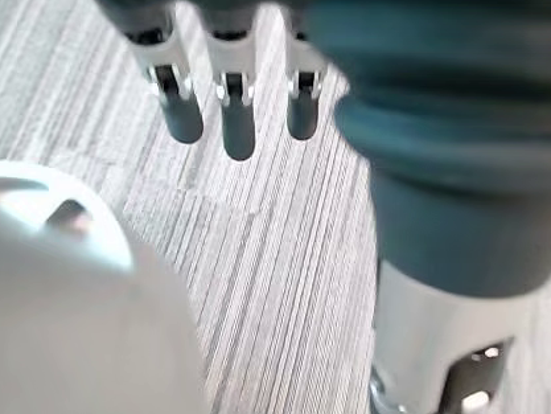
The spot at pixel <434, 165> — depth?
(A) 0.047 metres
(B) 0.017 metres
(C) 0.028 metres
(D) 0.079 metres
Answer: (A)
Estimate depth: the spot at pixel <308, 180>.
(A) 1.078 metres
(B) 0.600 metres
Answer: (B)
Give me the depth of the spot at pixel <451, 398>.
(A) 0.131 metres
(B) 0.232 metres
(C) 0.074 metres
(D) 0.042 metres
Answer: (C)
